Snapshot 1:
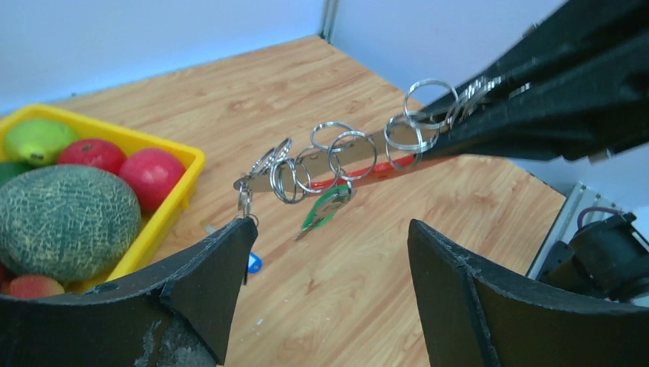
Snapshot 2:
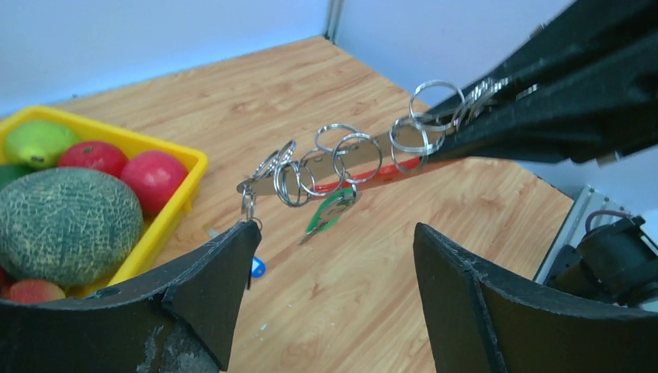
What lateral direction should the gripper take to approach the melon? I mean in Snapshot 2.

left

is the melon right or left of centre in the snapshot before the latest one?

left

